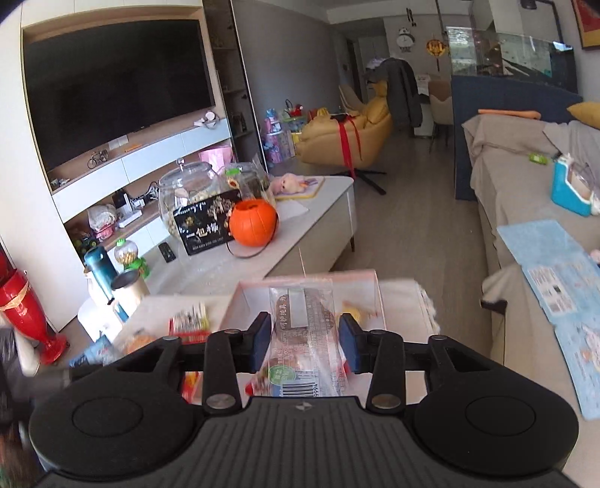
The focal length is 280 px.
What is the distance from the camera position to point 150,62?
1.568 meters

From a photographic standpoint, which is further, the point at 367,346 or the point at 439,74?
the point at 439,74

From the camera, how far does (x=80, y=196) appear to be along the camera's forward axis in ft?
4.452

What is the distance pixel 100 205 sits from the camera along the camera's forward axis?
5.455 ft

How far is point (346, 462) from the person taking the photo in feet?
0.128

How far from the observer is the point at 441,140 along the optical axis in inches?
126.35

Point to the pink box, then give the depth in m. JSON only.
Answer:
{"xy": [239, 300], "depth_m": 0.387}

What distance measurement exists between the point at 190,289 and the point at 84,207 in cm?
137.6

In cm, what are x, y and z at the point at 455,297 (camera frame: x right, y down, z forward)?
(64.3, 19.0, 105.7)

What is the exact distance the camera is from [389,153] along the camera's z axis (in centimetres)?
297.8

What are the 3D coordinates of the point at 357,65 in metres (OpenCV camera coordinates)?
(1.171, -4.094, 5.052)

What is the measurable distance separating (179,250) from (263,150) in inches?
89.94

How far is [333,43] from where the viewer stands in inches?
169.57

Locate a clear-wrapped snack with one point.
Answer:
(304, 330)

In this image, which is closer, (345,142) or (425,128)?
(345,142)

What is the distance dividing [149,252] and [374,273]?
3.055 feet

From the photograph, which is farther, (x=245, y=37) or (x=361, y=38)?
(x=361, y=38)

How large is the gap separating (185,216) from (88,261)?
0.371 meters

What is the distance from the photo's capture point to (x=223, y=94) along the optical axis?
2303 mm
